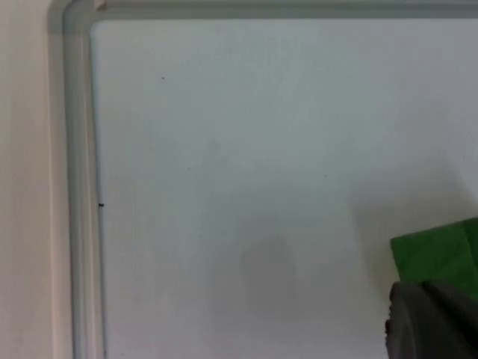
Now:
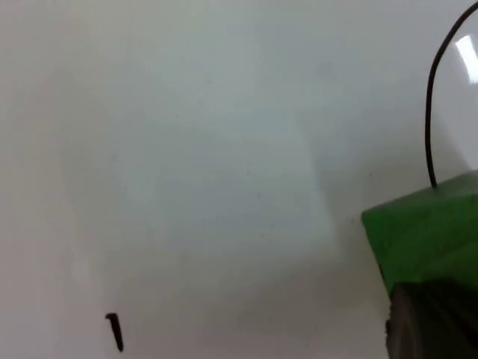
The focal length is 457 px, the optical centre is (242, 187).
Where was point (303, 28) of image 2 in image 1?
out of view
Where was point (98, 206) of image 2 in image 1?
[386, 224]
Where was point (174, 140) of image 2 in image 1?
[431, 187]
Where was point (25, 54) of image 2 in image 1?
[346, 127]
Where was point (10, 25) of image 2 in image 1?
[337, 109]
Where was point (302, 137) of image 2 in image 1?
out of view
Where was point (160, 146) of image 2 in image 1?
[423, 190]
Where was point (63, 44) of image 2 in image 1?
[367, 122]
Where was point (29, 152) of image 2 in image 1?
[348, 186]
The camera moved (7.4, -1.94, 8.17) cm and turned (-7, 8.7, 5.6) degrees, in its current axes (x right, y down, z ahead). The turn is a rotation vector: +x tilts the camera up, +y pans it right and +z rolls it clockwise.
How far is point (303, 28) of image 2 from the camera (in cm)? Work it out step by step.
Same point in image 1: out of view, so can't triangulate
Depth by eye ≈ 16.2 cm
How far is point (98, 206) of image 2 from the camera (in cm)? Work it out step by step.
Same point in image 1: (386, 224)
Lens distortion: small
Corrected for the turn = (386, 224) rotated by (7, -8.7, -5.6) degrees = (313, 157)
Shift in x = 313 − 98 = 215 px
Pixels from centre = 313 − 242 = 71 px
Depth = (focal length × move right − pixels from centre × move ahead) / shift = (457 × 7.4 − 71 × 8.17) / 215 = (3381.8 − 580.07) / 215 = 2801.73 / 215 = 13.0 cm
